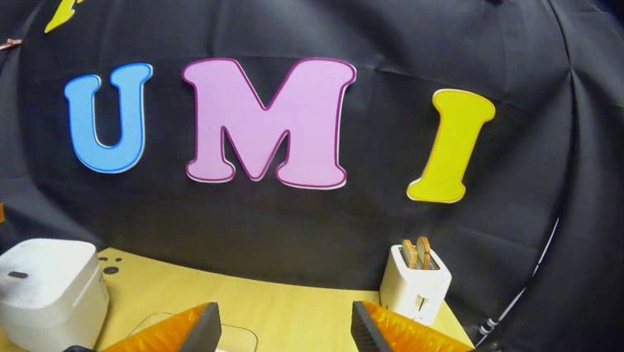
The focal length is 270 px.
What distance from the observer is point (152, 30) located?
17.44 inches

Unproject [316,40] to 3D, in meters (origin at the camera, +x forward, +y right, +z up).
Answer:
(0.473, 0.019, 0.313)

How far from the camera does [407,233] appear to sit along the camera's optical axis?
0.62m

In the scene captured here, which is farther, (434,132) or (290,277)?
(290,277)

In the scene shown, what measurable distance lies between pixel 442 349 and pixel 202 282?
27.68 inches

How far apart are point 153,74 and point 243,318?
2.177ft

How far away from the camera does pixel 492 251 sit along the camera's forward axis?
1.845ft

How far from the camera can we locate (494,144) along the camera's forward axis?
0.52 metres

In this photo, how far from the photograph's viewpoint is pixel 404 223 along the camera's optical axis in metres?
0.61

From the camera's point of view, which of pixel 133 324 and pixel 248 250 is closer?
pixel 133 324

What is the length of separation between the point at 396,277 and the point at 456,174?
0.978ft

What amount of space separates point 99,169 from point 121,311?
423 millimetres

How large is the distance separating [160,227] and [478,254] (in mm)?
875

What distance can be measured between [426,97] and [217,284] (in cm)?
73.4

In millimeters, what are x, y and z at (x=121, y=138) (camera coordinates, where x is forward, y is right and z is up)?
(515, -458, 113)

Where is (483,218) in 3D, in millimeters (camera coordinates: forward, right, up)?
(570, 449, -111)

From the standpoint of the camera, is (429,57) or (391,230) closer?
(429,57)

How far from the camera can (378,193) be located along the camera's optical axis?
57.9 cm

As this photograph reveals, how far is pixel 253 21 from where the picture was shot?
45.6cm

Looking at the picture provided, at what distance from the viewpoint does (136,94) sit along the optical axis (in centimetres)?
48.3

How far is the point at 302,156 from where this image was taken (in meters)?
0.55
